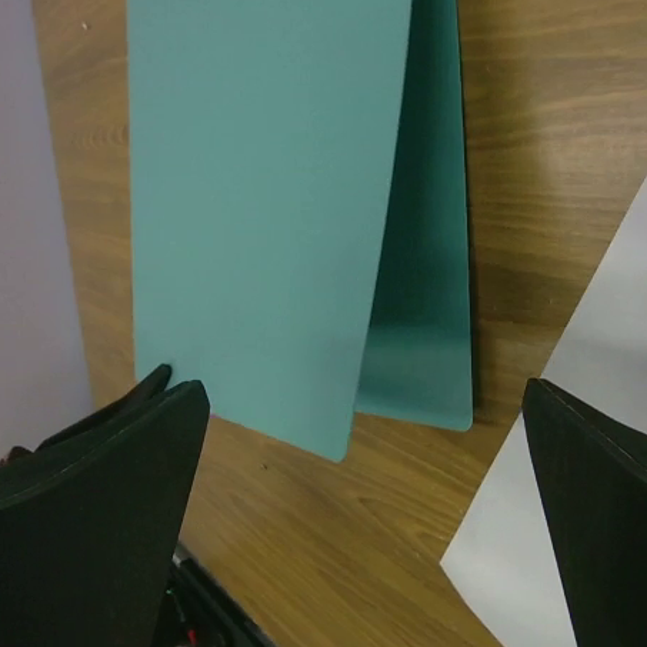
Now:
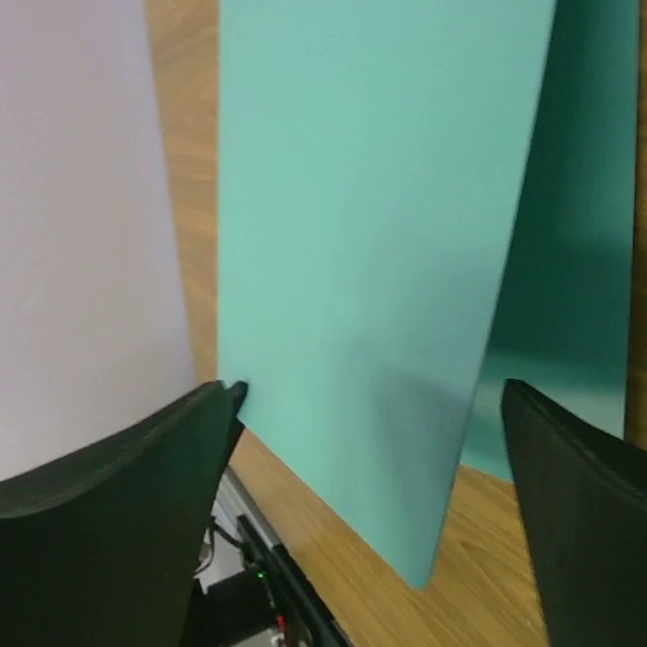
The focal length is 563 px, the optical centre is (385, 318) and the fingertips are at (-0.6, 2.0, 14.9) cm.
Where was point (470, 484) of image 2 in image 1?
[365, 445]
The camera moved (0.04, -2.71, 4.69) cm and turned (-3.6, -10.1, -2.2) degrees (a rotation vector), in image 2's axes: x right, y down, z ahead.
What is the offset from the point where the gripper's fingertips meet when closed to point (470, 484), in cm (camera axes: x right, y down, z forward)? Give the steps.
In image 1: (365, 445)
Lens distortion: small
Corrected for the turn = (365, 445) rotated by (3.6, 10.1, 2.2) degrees = (460, 410)
Disparity in y = 410 - 484 = -74 px
Pixels from centre = 410 - 318 = 92 px
Depth = (focal length * move down - pixels from centre * move ahead) / disparity = (563 * (-2.71) - 92 * 4.69) / (-74) = (-1525.73 - 431.48) / (-74) = -1957.21 / (-74) = 26.4 cm
Right of the camera = (x - centre x) * depth / focal length = (470 - 385) * 26.4 / 563 = 4.0 cm
Down from the camera = (y - centre y) * depth / focal length = (484 - 318) * 26.4 / 563 = 7.8 cm
Offset = (right, down, depth) - fingertips = (4.0, 7.8, 26.4) - (-0.6, 2.0, 14.9) = (4.6, 5.8, 11.5) cm
Between the fingers? no
